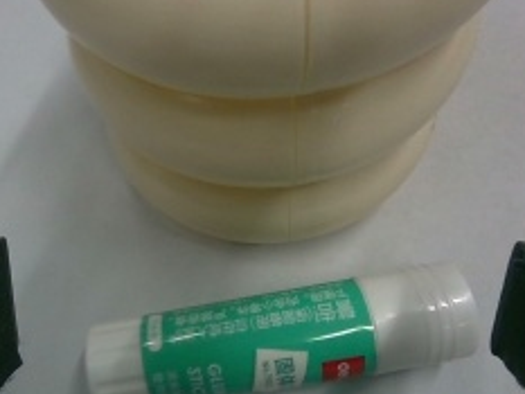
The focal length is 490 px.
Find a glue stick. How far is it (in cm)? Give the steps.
Location: (354, 327)
Edge pixels: (89, 374), (473, 307)
Apparent span = √((473 - 89)² + (374 - 307)²) = 390 px
Actual span ≈ 9.8 cm
Distance = focal length · actual span / apparent span = 490 · 9.8 / 390 = 12.3 cm
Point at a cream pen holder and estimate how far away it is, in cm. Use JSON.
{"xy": [271, 75], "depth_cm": 8.5}
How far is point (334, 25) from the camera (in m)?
0.08
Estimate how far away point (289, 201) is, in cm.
12.8
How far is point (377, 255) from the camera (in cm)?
15.2
